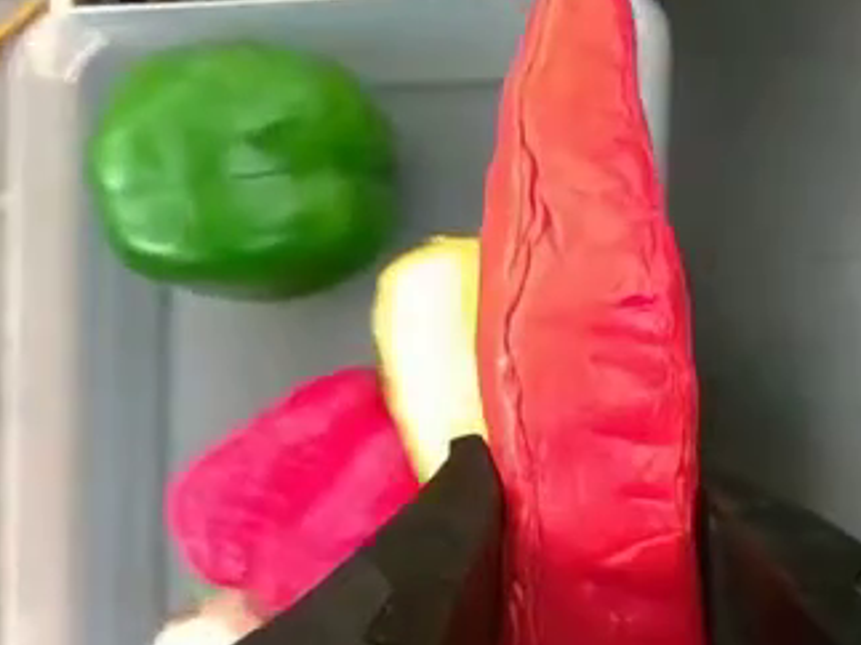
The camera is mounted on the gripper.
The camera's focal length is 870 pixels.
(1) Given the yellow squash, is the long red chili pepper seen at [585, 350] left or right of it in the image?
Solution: Right
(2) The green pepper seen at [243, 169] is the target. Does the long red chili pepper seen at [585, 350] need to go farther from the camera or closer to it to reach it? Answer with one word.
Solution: Farther
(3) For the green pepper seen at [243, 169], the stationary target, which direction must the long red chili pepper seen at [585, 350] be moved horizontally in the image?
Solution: Left
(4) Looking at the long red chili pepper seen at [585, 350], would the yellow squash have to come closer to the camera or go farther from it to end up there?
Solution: Closer
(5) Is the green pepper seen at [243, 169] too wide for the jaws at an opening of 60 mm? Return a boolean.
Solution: True
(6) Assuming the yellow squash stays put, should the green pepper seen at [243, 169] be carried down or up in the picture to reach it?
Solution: Down
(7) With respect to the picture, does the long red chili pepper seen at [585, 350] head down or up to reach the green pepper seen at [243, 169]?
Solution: Up
